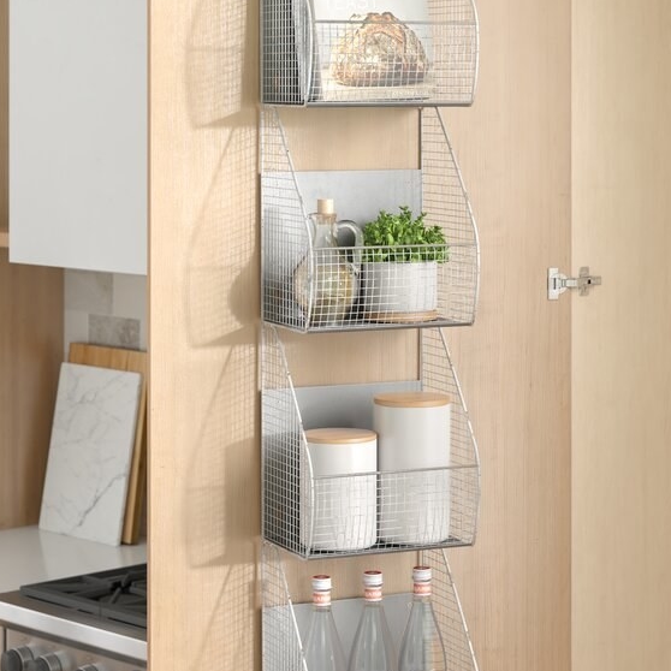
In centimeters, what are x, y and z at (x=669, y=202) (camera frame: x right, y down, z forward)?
(57, -23, 513)

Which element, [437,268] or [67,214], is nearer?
[437,268]

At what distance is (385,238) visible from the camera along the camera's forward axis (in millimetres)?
4341

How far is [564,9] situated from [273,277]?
2.37 feet

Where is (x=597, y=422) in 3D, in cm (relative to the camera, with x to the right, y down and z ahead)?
(43, 14, 496)

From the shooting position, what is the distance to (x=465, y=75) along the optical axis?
4575 mm

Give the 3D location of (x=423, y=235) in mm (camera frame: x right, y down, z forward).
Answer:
(128, -145, 4363)

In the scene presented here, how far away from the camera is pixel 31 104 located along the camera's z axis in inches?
220

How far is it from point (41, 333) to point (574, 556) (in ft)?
6.42

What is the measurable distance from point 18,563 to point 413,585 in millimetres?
1458

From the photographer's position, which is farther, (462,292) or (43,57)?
(43,57)

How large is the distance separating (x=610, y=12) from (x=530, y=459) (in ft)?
2.44

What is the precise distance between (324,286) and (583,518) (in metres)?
0.90

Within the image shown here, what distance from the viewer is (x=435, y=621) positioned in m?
4.66

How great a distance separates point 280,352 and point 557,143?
648 millimetres

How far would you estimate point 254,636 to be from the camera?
4508mm

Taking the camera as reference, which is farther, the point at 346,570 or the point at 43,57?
the point at 43,57

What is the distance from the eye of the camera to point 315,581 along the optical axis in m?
4.40

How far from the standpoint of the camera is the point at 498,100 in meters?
4.71

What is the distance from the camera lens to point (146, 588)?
5.22 meters

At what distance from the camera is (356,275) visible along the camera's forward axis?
4297 mm
